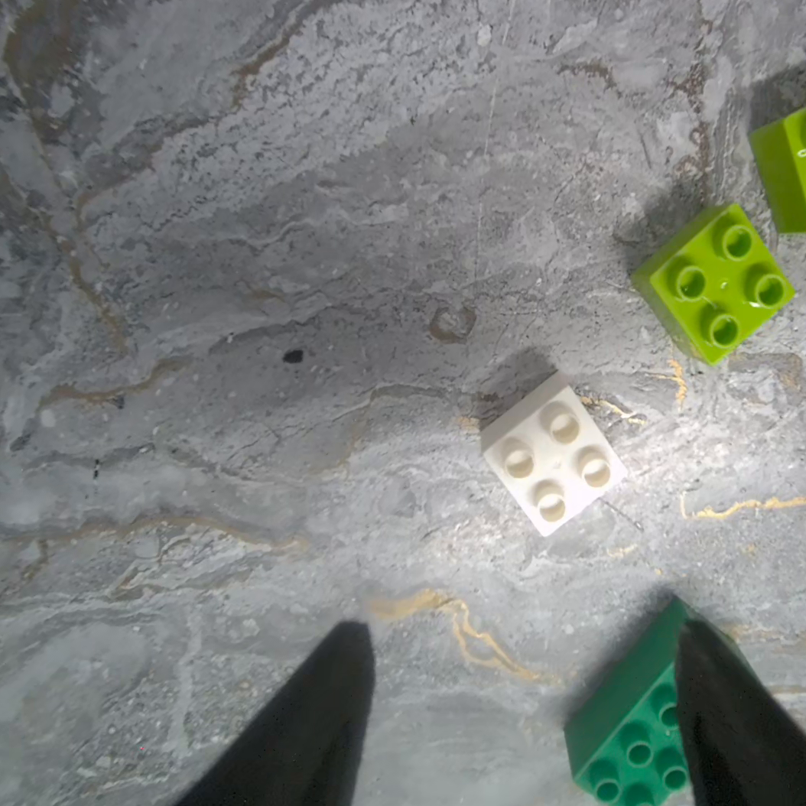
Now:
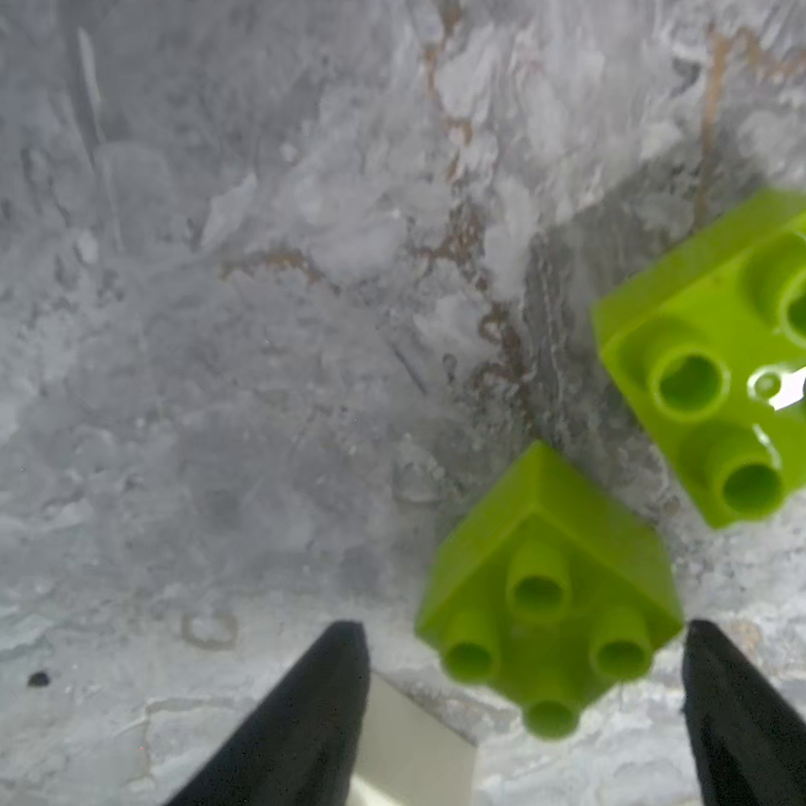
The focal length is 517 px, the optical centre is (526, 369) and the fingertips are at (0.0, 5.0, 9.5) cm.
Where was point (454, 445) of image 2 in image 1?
[658, 205]
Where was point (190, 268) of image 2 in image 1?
[541, 63]
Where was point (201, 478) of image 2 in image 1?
[494, 201]
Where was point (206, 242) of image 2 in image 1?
[556, 50]
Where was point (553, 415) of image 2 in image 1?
[716, 195]
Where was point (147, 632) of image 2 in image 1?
[403, 320]
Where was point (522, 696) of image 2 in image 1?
[716, 308]
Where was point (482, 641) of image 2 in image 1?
[703, 269]
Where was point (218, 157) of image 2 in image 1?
[580, 6]
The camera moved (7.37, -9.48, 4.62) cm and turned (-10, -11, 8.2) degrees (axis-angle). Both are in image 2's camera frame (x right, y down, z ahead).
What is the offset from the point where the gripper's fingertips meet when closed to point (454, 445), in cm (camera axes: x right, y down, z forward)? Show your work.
Match in image 1: (658, 205)
Lens distortion: small
Corrected for the turn = (658, 205) rotated by (10, 11, -8.2) degrees = (750, 54)
Shift in y = 54 − 445 = -391 px
Pixels from centre = 54 − 369 = -315 px
Depth = (focal length × move down − pixels from centre × move ahead) / shift = (517 × (-9.48) − (-315) × 4.62) / (-391) = (-4901.16 − (-1455.3)) / (-391) = -3445.86 / (-391) = 8.8 cm
Right of the camera = (x − centre x) × depth / focal length = (454 − 526) × 8.8 / 517 = -1.2 cm
Down from the camera = (y − centre y) × depth / focal length = (445 − 369) × 8.8 / 517 = 1.3 cm
From the fingertips = (right, down, depth) − fingertips = (-1.2, 1.3, 8.8) − (0.0, 5.0, 9.5) = (-1.2, -3.7, -0.7) cm
Between the fingers? no
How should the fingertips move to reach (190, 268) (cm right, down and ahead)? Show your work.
Match in image 1: (541, 63)
Lens distortion: small
Corrected for the turn = (541, 63) rotated by (10, 11, -8.2) degrees = (593, -88)
Shift in x = 593 − 190 = 403 px
Pixels from centre = 593 − 526 = 67 px
Depth = (focal length × move right − pixels from centre × move ahead) / shift = (517 × 7.37 − 67 × 4.62) / 403 = (3810.29 − 309.54) / 403 = 3500.75 / 403 = 8.7 cm
Right of the camera = (x − centre x) × depth / focal length = (190 − 526) × 8.7 / 517 = -5.7 cm
Down from the camera = (y − centre y) × depth / focal length = (268 − 369) × 8.7 / 517 = -1.7 cm
From the fingertips = (right, down, depth) − fingertips = (-5.7, -1.7, 8.7) − (0.0, 5.0, 9.5) = (-5.7, -6.7, -0.8) cm
Between the fingers? no
